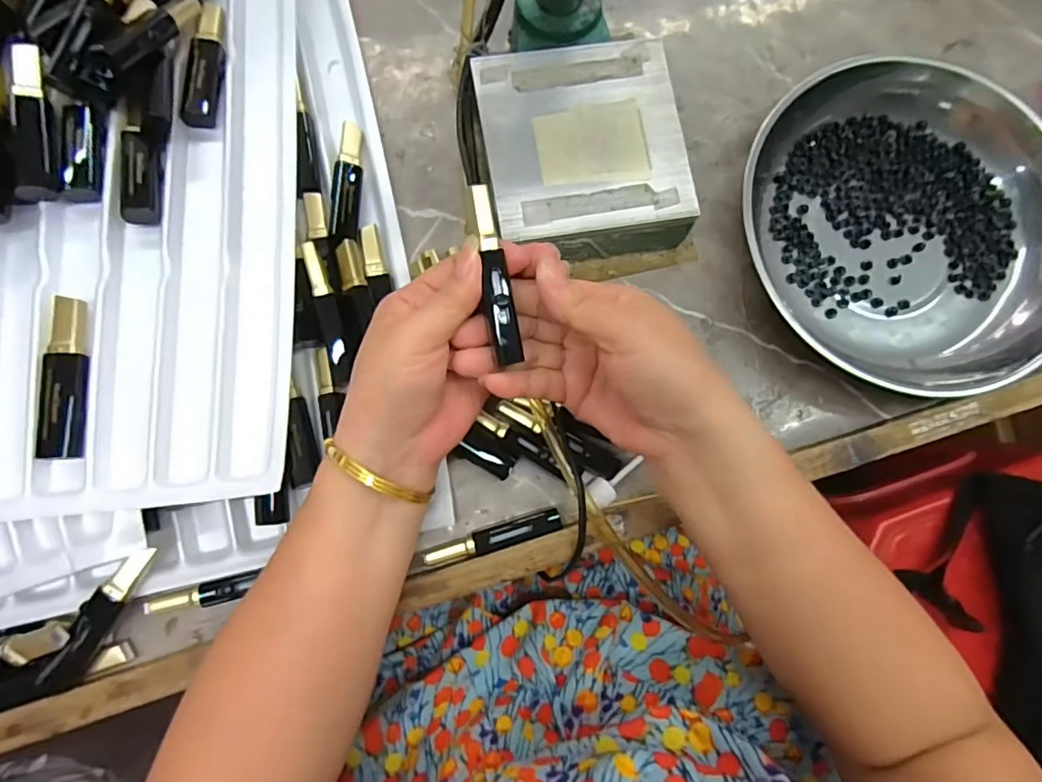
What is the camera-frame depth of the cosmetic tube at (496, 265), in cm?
25.4
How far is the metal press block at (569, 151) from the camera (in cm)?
35.8
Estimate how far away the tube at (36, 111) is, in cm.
29.4
